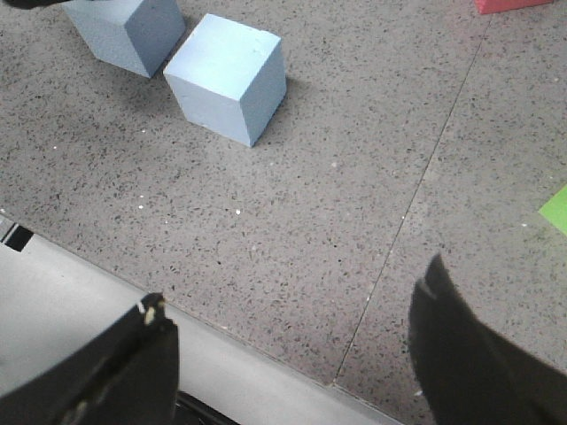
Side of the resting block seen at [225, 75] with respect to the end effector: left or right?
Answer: left
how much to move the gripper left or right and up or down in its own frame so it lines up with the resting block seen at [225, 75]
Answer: 42 mm left and 47 mm up
